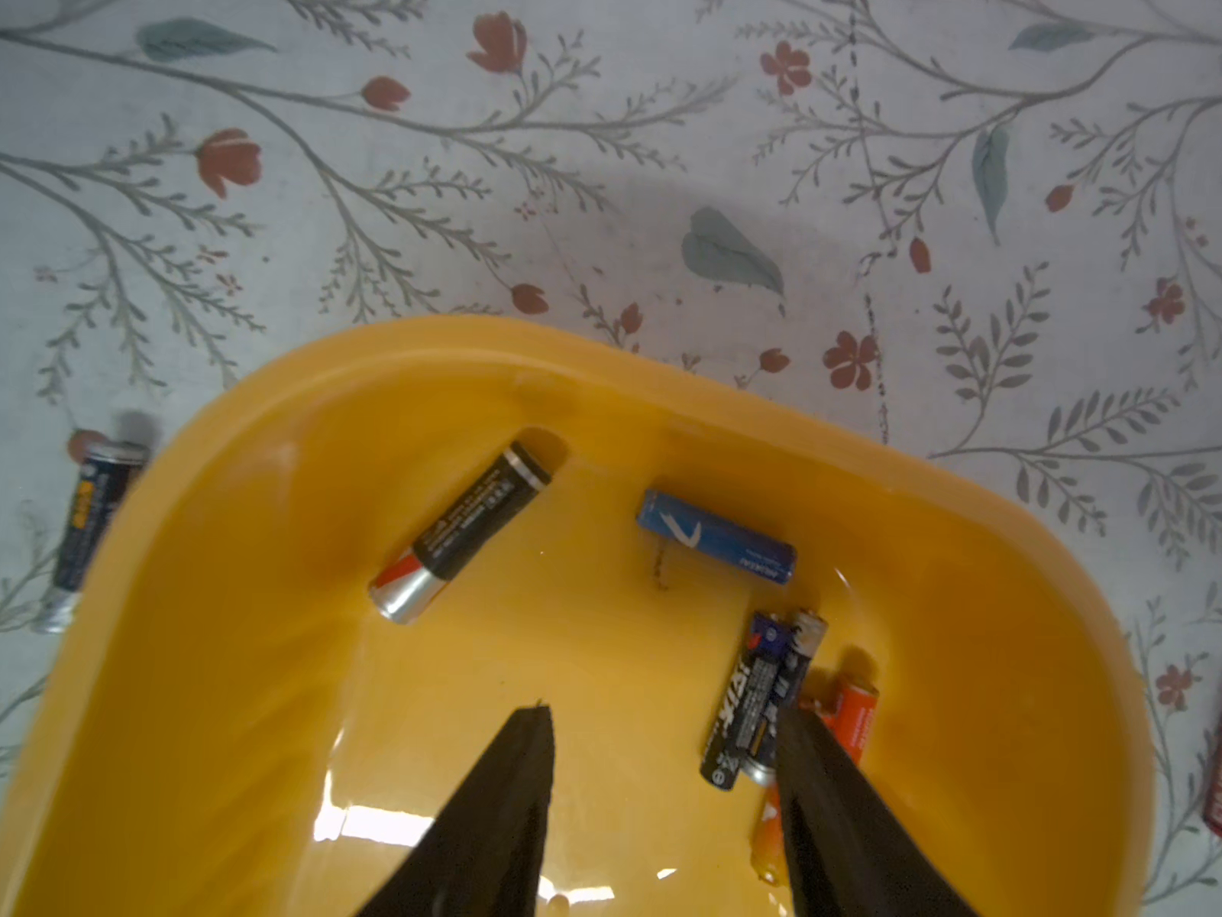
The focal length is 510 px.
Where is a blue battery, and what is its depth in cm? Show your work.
Position in the image: (676, 520)
Endpoints: (642, 506), (793, 568)
Span in the image = √((793 - 642)² + (568 - 506)²) = 163 px
True span ≈ 4.3 cm
Distance from the camera = focal length × true span / span in the image = 510 × 4.3 / 163 = 13.5 cm
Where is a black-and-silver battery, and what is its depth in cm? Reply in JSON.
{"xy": [401, 590], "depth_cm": 12.2}
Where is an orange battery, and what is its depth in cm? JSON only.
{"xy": [848, 720], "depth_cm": 14.0}
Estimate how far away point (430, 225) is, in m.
0.14
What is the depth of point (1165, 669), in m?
0.16
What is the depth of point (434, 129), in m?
0.14
